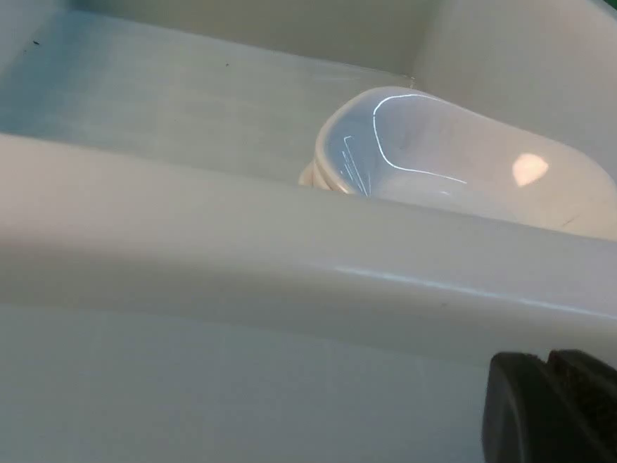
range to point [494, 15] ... 48.3 cm
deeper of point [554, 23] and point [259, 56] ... point [259, 56]
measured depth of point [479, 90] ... 48.4 cm
